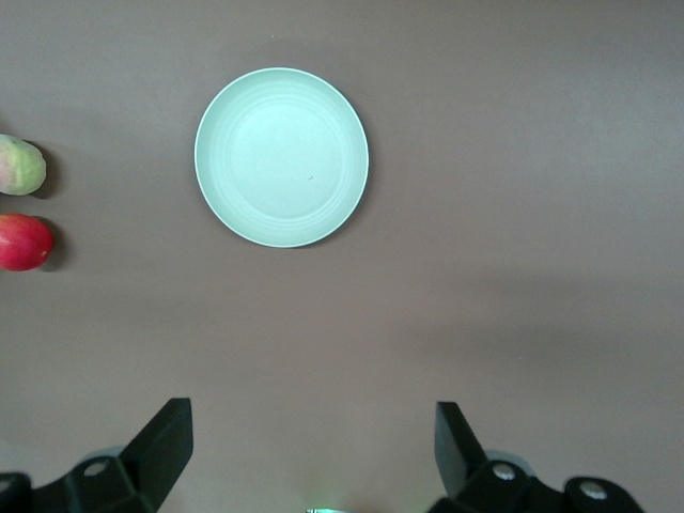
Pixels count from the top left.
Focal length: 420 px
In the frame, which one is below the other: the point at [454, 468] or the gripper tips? In the frame, the point at [454, 468] is below the gripper tips.
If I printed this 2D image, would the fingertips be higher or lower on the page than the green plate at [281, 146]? The fingertips are lower in the 2D image.
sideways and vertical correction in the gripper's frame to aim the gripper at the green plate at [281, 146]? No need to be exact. It's 0.07 meters to the left and 0.16 meters up in the gripper's frame.
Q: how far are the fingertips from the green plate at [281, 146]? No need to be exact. 0.45 meters from the fingertips.
